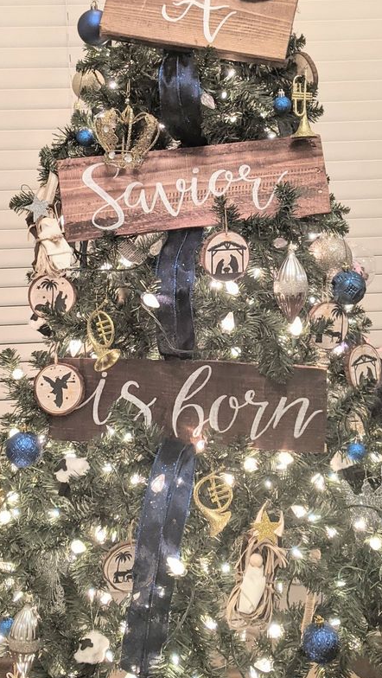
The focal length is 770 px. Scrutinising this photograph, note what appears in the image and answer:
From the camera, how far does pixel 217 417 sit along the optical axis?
154cm

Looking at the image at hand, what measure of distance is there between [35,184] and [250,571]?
1.39 meters

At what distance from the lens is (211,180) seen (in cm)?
151

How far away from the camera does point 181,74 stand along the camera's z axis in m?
1.47

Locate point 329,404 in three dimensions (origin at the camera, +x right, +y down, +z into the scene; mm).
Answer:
(296, 138, 1654)

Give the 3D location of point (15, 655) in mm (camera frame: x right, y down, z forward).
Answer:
(-354, 633, 1613)

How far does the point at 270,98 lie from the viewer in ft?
5.04

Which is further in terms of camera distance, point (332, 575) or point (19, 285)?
point (19, 285)

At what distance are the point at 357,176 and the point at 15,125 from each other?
1079 mm

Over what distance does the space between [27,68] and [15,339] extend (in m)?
0.84

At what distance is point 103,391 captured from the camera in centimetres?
155

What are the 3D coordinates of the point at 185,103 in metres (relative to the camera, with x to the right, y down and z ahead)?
(-0.01, -0.46, 1.48)

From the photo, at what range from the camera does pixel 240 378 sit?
152 centimetres

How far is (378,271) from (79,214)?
1.24 m

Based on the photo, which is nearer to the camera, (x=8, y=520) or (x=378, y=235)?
(x=8, y=520)

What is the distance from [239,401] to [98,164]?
0.55 metres

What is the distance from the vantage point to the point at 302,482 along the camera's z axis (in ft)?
5.25

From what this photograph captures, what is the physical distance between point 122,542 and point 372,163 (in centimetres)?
144

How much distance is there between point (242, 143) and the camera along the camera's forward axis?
4.92 ft

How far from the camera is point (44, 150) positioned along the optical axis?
1.62 metres
